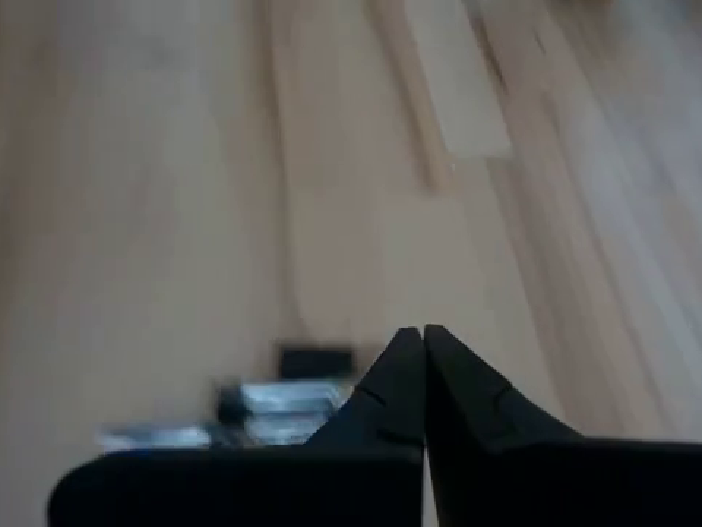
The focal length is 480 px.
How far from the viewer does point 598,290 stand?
0.790ft

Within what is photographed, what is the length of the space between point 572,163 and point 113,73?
27.0cm

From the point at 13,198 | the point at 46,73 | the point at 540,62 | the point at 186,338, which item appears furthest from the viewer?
the point at 540,62

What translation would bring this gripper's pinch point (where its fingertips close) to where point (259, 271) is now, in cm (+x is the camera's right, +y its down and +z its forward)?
(-5.7, -1.5, 11.7)

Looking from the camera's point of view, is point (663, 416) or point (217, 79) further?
point (217, 79)

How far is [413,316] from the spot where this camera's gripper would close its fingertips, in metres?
0.116

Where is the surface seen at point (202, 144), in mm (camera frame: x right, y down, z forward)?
(-79, -63, 255)

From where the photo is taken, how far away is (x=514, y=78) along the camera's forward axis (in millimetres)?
306

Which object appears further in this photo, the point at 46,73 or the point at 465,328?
the point at 46,73

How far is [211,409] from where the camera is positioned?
19.5 cm

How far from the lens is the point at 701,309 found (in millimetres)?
242

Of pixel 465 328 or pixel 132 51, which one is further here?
pixel 132 51

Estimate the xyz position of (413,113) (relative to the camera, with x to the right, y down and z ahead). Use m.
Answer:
(0.037, -0.089, 0.282)

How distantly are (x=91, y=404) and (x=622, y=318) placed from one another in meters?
0.246

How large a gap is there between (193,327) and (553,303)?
6.78 inches

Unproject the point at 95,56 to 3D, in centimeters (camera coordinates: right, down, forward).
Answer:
(-14.6, -11.8, 27.5)

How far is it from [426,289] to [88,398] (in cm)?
15.3

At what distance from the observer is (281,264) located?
22.9 centimetres

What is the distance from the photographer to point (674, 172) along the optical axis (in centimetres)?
28.5

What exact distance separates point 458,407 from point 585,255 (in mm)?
214

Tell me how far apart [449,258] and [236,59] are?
0.572 ft

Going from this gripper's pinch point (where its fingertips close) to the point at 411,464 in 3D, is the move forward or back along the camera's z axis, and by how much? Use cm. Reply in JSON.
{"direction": "back", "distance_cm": 7.3}

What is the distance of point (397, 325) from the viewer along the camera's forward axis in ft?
0.724

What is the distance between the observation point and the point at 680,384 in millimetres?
222

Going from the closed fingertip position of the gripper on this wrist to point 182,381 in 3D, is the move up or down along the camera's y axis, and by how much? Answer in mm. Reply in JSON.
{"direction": "down", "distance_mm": 30}

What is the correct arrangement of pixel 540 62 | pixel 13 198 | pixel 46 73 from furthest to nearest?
pixel 540 62 → pixel 46 73 → pixel 13 198

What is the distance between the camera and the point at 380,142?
10.61 inches
